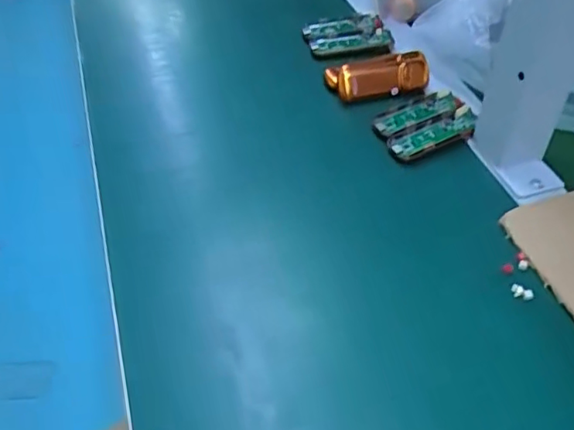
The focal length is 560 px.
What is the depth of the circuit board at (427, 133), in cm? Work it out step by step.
Opposite edges: (390, 155), (476, 117)
Real size ≈ 7.7 cm
Size in the image = √((476 − 390)² + (155 − 117)²) = 94 px
Depth = focal length × real size / size in the image = 560 × 7.7 / 94 = 45.9 cm
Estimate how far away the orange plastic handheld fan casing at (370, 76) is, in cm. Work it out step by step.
Opposite edges: (327, 86), (428, 66)
Real size ≈ 9.4 cm
Size in the image = √((428 − 327)² + (86 − 66)²) = 103 px
Depth = focal length × real size / size in the image = 560 × 9.4 / 103 = 51.1 cm
